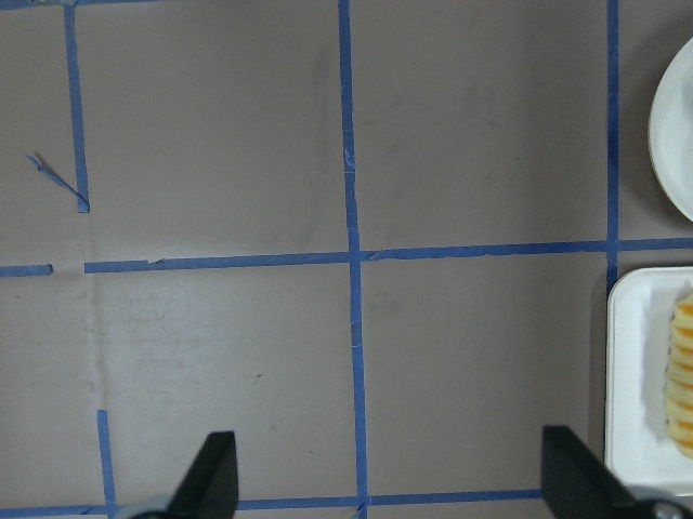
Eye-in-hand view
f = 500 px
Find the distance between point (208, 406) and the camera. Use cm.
I'd estimate 48 centimeters.
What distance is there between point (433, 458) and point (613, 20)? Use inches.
About 17 inches.
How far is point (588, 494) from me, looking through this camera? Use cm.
12 centimeters from the camera.
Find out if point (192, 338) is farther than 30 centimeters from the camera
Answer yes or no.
Yes.
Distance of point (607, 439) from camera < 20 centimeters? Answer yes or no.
No.
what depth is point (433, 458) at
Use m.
0.49 meters or so.
